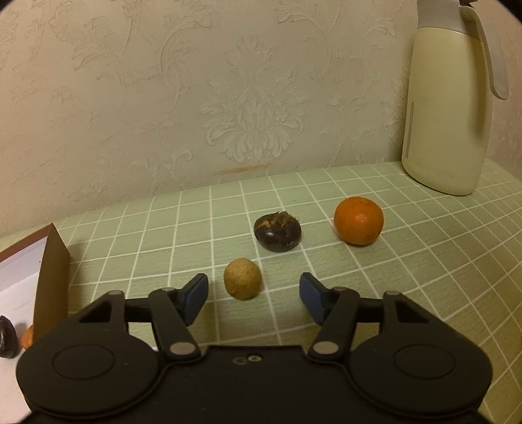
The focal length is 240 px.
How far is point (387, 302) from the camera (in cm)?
8.4
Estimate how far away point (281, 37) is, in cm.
23.7
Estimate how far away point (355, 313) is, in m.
0.079
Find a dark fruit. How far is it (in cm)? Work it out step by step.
Position in the image: (278, 231)
Opposite edges: (256, 237), (300, 227)
Size in pixels = sqrt((300 - 256)**2 + (237 - 227)**2) = 45 px
Actual size ~ 3.8 cm
Depth = focal length * actual size / size in pixels = 240 * 3.8 / 45 = 20.3 cm
